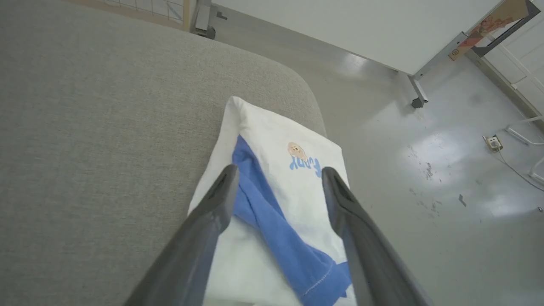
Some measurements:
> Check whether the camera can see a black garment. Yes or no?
no
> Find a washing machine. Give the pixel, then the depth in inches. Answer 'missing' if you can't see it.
missing
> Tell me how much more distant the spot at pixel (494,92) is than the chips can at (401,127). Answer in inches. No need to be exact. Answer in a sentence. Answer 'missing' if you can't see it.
missing
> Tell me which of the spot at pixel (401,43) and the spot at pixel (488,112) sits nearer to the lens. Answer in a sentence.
I'd say the spot at pixel (401,43).
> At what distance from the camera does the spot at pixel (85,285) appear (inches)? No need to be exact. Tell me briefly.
About 5 inches from the camera.
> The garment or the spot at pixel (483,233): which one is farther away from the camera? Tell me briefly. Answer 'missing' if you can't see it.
The spot at pixel (483,233), by depth.
